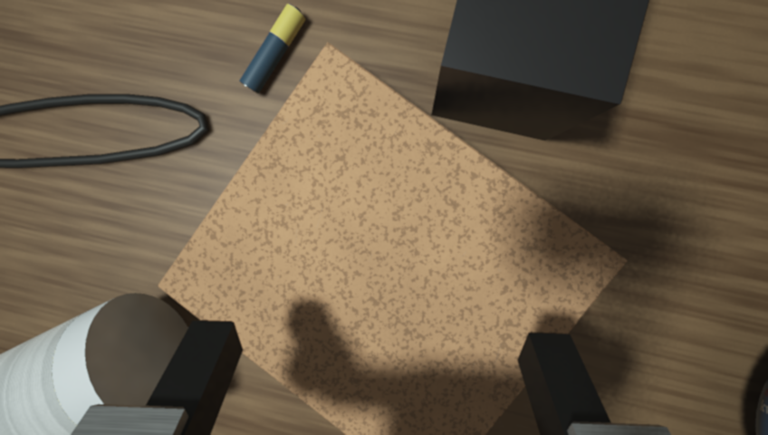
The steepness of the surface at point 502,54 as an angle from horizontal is 0°.
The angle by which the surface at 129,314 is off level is 90°.
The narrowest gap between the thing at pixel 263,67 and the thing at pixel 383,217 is 1.0 inches.
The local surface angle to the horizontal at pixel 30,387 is 20°.
